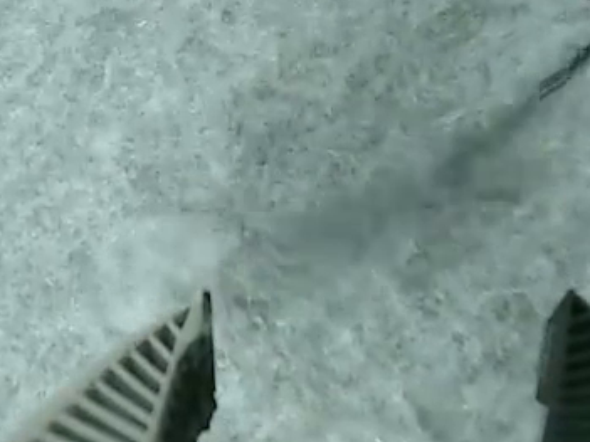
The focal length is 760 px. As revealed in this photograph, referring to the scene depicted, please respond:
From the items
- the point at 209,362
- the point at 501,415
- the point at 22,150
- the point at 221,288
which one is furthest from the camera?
the point at 22,150

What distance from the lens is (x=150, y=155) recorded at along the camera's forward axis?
208 millimetres

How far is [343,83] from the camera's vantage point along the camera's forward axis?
197mm

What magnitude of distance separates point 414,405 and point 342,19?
10.0 cm

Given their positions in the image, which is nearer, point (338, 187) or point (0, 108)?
point (338, 187)

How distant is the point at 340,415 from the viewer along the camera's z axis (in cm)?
18.6

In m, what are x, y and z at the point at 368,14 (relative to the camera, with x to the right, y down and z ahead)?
(0.020, -0.055, 0.198)

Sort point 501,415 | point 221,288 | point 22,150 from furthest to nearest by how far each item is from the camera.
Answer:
point 22,150 > point 221,288 > point 501,415

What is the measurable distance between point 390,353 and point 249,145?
6.5 cm

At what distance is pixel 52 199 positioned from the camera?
0.213 meters

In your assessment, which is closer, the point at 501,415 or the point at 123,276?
the point at 501,415

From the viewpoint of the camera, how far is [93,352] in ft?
0.668

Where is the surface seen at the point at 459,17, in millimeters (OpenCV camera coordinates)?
(42, -52, 192)

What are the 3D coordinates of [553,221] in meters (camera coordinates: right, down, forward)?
(0.061, 0.000, 0.180)

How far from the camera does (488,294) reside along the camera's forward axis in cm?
18.1

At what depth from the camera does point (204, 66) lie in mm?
207

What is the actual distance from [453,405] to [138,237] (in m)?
0.092

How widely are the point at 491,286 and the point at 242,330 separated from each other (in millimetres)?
63

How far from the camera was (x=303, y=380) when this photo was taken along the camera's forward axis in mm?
189

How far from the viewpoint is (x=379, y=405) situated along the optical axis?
0.184m

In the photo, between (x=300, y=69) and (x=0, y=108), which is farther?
(x=0, y=108)

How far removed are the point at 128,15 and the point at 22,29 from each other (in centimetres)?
3.4

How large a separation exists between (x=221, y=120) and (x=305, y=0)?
0.130 ft
